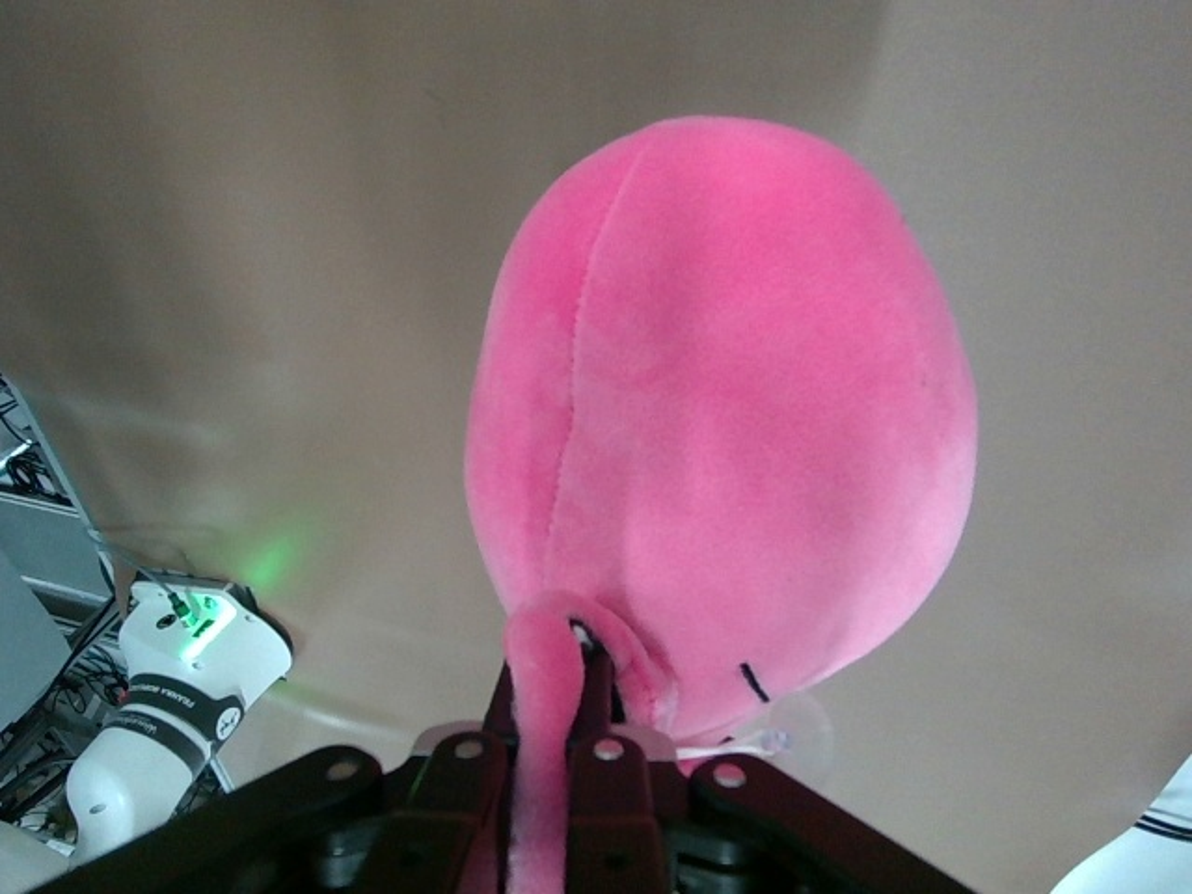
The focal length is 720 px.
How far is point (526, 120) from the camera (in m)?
0.440
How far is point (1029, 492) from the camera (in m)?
0.504
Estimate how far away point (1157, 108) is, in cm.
35.6
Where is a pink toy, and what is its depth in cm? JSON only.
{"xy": [721, 433], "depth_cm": 15.9}
